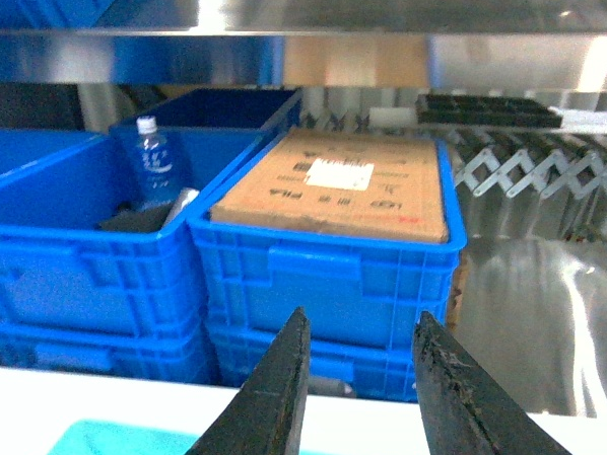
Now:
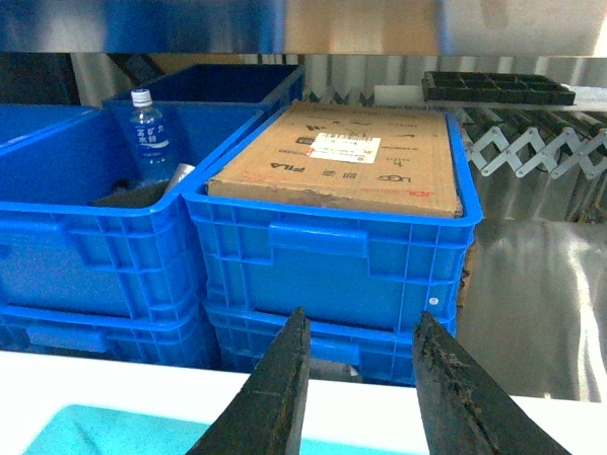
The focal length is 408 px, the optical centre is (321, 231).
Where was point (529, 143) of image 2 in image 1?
[519, 164]
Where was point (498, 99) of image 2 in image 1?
[489, 122]
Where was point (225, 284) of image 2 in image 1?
[226, 304]
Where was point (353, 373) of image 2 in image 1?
[348, 389]
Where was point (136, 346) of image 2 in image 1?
[140, 363]
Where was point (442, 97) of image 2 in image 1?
[435, 120]
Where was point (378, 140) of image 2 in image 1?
[371, 167]
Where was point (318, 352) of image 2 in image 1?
[314, 368]
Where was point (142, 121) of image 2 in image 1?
[147, 146]
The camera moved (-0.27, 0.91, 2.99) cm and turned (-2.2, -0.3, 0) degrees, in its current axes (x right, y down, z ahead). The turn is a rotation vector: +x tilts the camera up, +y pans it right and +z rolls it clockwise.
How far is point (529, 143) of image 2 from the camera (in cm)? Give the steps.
In image 1: (519, 164)
Lens distortion: small
Without the rotation = (519, 164) rotated by (2.2, 0.3, 0) degrees = (523, 148)
Shift in x = 523 − 529 = -6 px, too small to triangulate
Depth ≈ 114.8 cm
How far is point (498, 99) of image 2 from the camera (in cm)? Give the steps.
In image 1: (489, 122)
Lens distortion: small
Without the rotation = (489, 122) rotated by (2.2, 0.3, 0) degrees = (493, 105)
Shift in y = 105 − 99 = 6 px, too small to triangulate
Depth ≈ 127.0 cm
